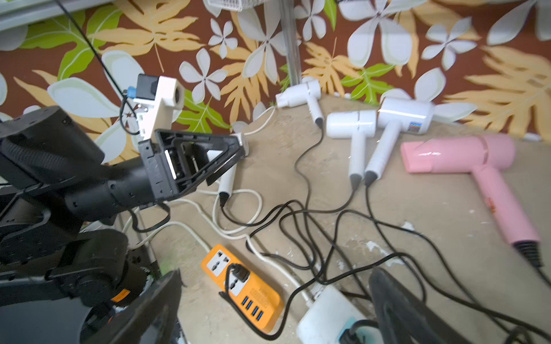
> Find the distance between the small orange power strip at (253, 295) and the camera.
0.30 metres
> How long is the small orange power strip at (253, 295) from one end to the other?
0.16 metres
